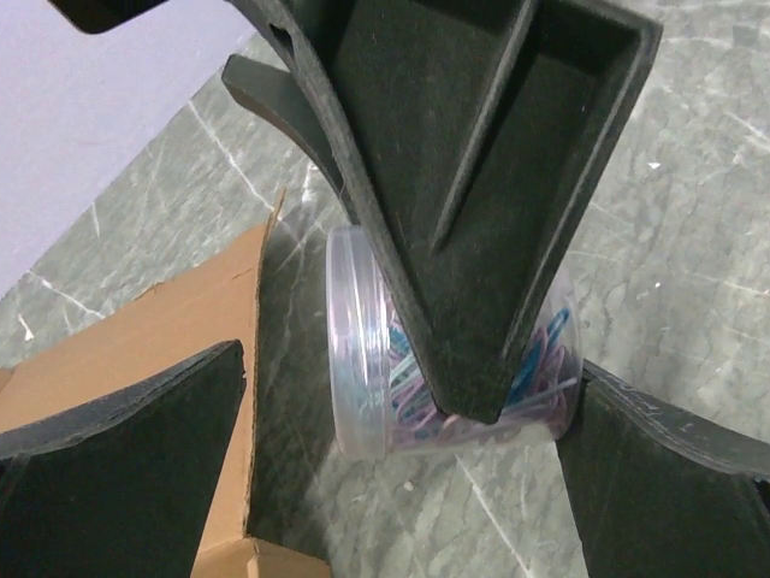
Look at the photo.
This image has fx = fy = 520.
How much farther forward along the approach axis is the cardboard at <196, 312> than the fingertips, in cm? 12.2 centimeters
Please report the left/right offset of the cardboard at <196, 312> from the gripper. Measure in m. 0.137 meters to the left
